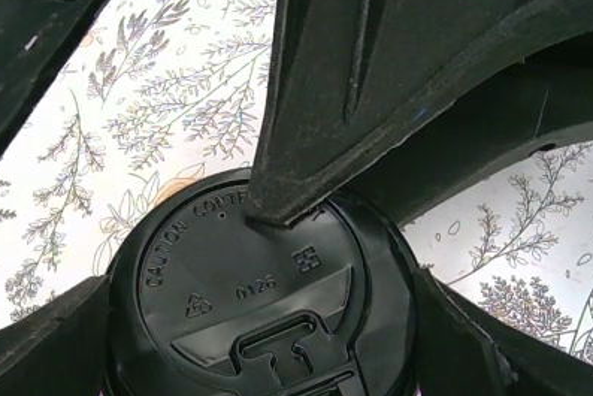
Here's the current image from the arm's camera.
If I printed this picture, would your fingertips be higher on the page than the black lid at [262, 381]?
yes

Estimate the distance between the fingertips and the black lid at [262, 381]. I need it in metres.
0.024

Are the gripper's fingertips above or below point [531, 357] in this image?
above

